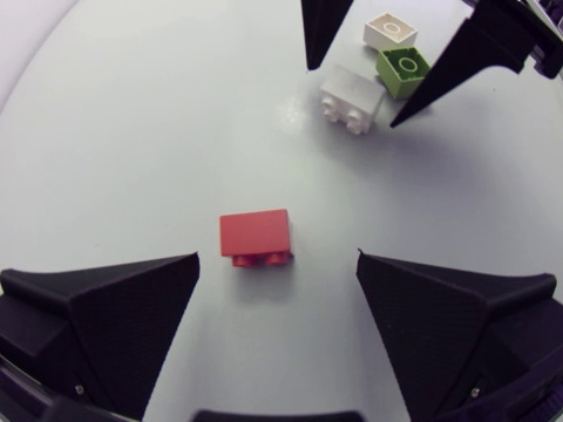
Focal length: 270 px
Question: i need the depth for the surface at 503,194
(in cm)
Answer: It's 14 cm away.

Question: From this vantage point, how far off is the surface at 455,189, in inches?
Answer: The surface at 455,189 sits about 6 in away.

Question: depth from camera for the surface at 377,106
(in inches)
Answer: Looks like 5 in.

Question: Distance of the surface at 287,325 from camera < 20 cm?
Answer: yep

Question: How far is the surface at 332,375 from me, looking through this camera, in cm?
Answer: It's roughly 12 cm from the lens.

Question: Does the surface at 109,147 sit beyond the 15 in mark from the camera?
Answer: nope

